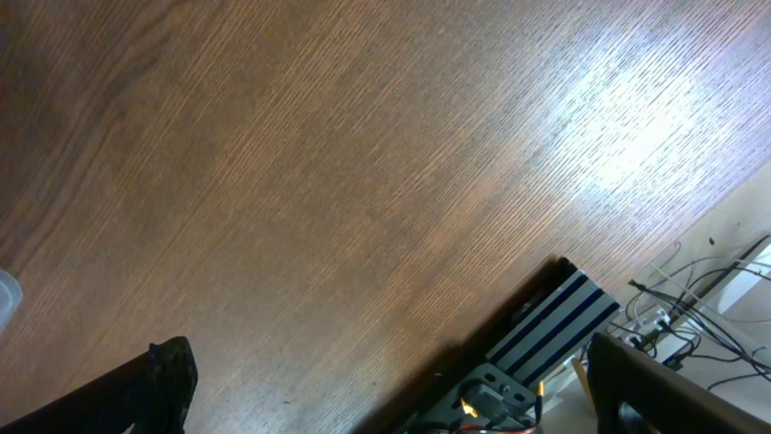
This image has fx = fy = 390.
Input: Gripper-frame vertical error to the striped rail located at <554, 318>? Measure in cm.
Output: 12.7 cm down.
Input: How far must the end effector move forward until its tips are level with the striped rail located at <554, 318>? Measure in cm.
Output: 17.0 cm.
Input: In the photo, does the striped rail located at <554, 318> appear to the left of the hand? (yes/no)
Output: No.
